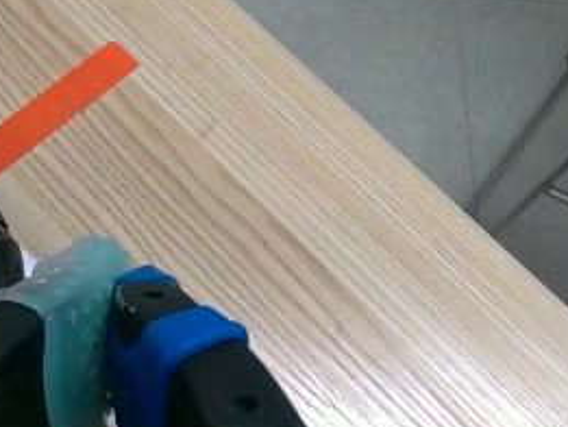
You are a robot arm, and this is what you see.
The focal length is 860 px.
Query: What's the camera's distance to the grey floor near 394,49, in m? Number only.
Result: 1.384
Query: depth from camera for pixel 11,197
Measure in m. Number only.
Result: 0.389
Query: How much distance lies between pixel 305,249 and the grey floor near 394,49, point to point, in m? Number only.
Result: 1.024
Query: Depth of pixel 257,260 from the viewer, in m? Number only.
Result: 0.403
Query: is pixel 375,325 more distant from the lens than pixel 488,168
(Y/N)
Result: N
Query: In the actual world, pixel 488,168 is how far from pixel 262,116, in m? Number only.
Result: 0.960
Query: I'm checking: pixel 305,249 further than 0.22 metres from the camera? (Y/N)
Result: Y
